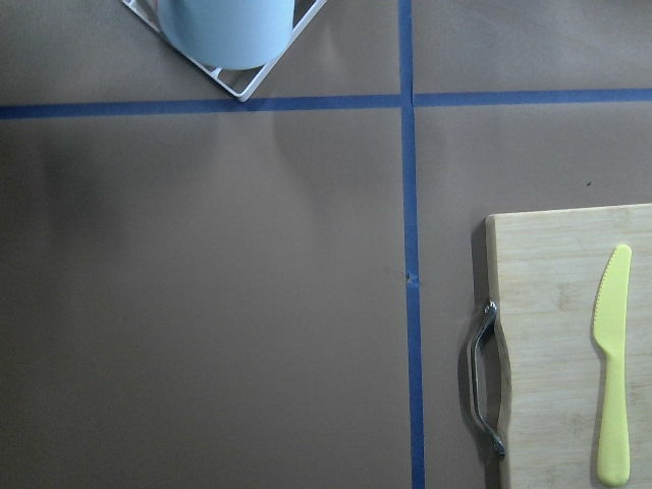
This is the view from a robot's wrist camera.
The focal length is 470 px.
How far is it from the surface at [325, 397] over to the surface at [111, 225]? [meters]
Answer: 0.200 m
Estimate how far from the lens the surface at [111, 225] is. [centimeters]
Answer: 34.3 cm
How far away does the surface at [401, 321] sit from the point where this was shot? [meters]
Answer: 0.351 m
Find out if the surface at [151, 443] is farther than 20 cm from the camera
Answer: yes
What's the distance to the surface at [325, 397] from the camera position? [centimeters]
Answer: 34.8 cm
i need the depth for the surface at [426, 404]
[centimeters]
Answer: 35.1 cm
